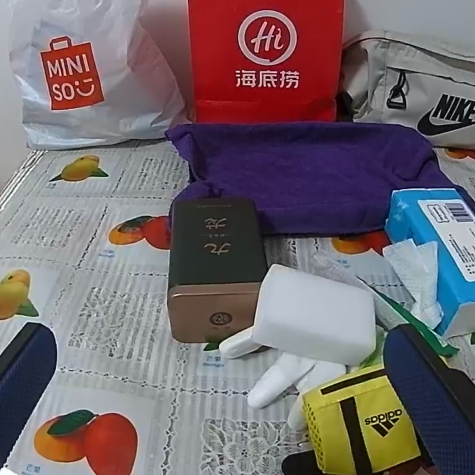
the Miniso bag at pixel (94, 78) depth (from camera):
488 mm
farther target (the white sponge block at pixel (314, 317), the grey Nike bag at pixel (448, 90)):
The grey Nike bag
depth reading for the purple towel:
503 mm
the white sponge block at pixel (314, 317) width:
55 mm
